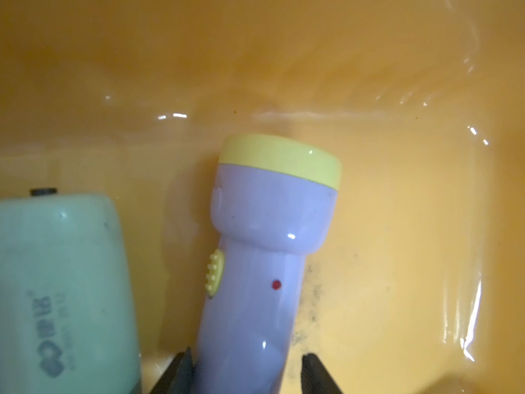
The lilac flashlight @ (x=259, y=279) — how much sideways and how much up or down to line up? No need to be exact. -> 3 mm right, then 33 mm up.
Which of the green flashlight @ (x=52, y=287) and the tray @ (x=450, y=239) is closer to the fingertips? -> The green flashlight.
